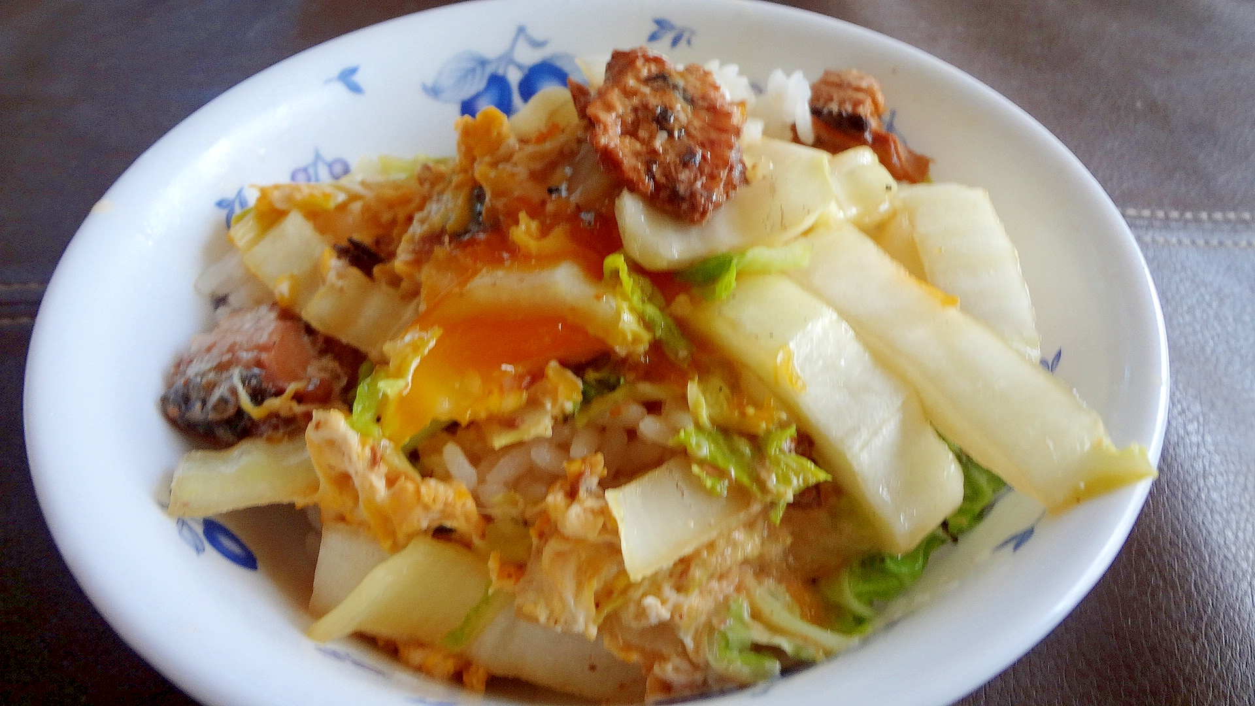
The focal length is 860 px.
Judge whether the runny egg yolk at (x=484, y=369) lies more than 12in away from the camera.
No
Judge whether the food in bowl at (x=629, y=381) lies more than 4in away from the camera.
Yes
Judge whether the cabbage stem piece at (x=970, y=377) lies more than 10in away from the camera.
No
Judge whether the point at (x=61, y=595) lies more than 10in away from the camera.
No
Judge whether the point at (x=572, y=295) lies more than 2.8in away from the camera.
Yes
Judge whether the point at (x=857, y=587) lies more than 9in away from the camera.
No
